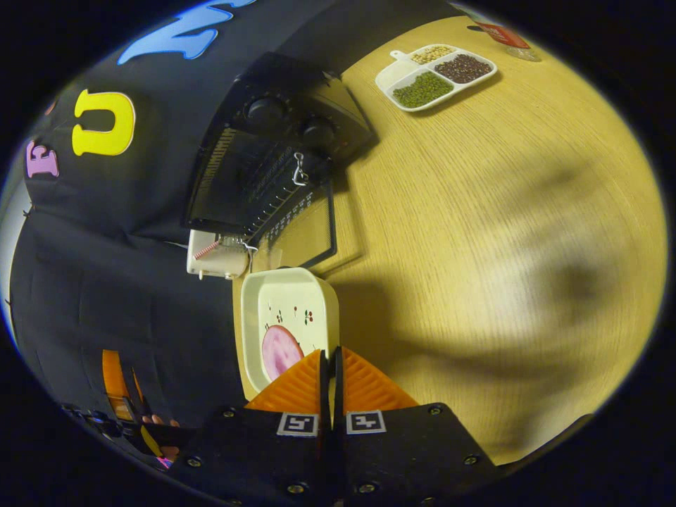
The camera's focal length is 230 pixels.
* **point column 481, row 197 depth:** 152mm
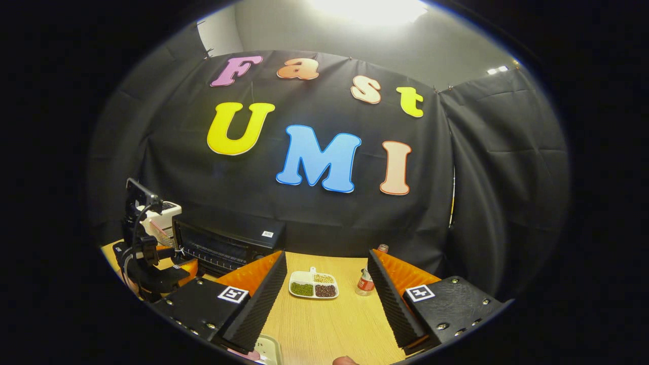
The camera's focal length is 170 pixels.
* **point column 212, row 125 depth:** 605mm
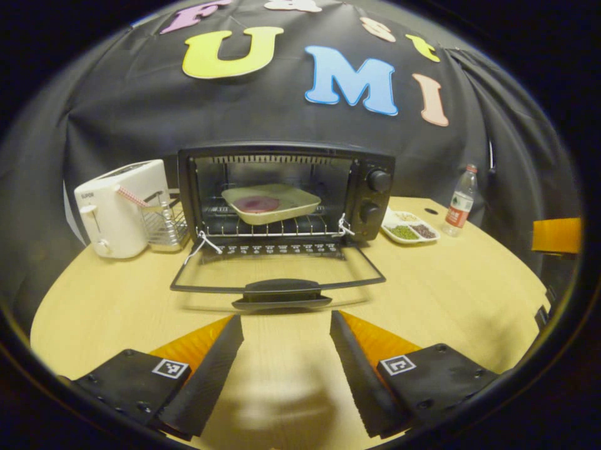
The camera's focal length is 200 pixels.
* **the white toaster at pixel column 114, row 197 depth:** 230mm
